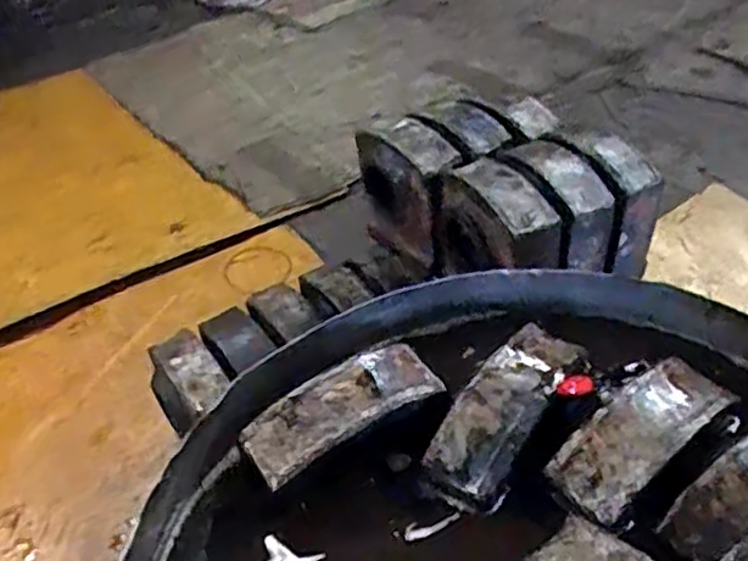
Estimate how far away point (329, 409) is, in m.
0.573
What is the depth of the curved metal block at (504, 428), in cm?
60.5
